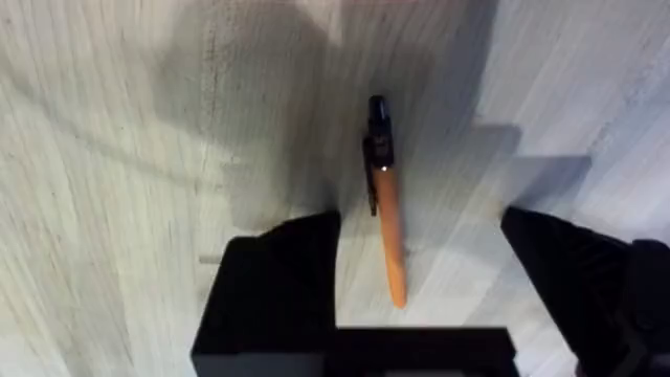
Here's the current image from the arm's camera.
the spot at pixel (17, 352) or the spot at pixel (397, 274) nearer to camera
the spot at pixel (397, 274)

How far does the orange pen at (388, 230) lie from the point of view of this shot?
199 millimetres

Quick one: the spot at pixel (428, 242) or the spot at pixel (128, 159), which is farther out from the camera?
the spot at pixel (428, 242)

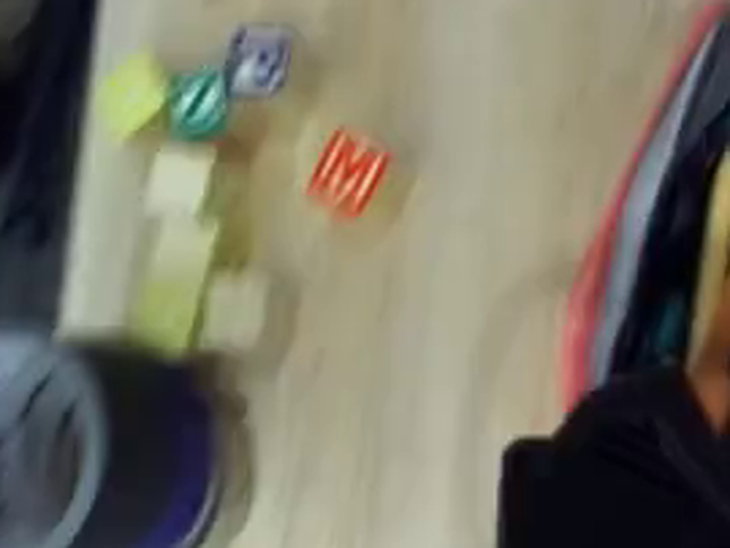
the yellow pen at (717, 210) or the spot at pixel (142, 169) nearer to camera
the yellow pen at (717, 210)

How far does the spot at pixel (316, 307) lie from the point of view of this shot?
456 millimetres

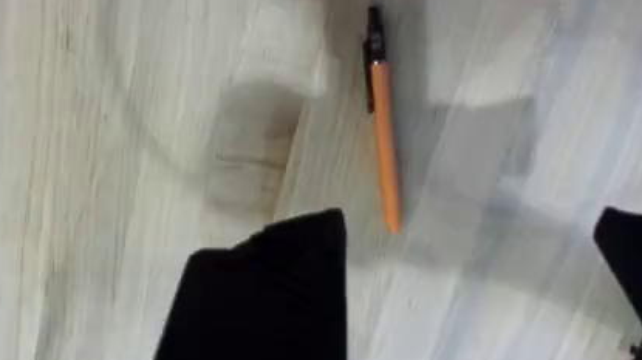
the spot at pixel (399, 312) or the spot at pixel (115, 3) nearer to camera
the spot at pixel (115, 3)

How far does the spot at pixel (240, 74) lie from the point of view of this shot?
353 millimetres

